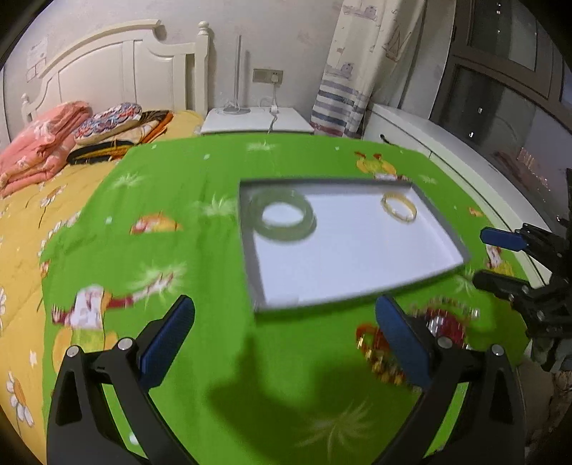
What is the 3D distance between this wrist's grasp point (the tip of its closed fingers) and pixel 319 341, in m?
0.077

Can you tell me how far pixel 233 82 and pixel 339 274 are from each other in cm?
126.6

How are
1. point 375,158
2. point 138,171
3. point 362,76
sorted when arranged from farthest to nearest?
point 362,76 → point 375,158 → point 138,171

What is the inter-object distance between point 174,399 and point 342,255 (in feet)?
0.722

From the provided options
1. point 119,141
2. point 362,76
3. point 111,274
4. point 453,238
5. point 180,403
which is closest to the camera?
point 180,403

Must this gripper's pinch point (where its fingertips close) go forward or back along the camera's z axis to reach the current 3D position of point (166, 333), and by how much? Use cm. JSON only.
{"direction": "back", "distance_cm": 5.3}

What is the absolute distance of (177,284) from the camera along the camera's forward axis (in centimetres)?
19.2

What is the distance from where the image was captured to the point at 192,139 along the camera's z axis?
41.8 centimetres

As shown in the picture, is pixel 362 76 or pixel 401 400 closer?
pixel 401 400

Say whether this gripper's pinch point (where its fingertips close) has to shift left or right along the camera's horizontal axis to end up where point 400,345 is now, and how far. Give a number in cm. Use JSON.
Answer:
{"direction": "right", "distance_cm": 5.0}

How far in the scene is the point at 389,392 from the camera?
0.141 meters

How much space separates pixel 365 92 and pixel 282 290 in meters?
0.883

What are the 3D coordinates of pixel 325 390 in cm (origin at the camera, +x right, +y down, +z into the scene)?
(3.2, 12.5, 14.4)

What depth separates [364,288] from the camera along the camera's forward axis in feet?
0.699

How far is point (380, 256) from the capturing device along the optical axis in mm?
245

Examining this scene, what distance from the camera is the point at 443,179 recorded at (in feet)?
1.490

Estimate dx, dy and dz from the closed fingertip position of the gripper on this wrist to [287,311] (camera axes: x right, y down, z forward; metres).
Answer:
(0.002, 0.026, 0.040)

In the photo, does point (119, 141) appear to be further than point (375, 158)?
Yes

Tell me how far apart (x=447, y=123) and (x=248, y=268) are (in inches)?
47.65

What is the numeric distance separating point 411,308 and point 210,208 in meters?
0.267

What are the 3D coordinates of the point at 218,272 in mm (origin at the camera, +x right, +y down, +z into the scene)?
(-66, 36, 209)

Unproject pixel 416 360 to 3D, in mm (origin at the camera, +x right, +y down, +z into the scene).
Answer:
(50, 48, 64)

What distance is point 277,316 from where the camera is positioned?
0.579 feet

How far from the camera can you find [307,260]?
0.231 metres

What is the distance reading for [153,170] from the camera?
322 millimetres

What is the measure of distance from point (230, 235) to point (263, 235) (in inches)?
1.52

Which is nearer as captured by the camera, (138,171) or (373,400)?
(373,400)
